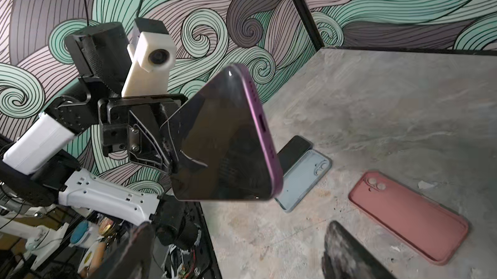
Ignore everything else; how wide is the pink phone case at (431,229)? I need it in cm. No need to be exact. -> Roughly 8 centimetres.
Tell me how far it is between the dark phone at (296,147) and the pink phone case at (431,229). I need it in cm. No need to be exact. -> 30 centimetres or so.
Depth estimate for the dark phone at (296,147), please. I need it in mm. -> 569 millimetres.
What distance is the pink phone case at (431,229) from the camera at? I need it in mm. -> About 311 millimetres.
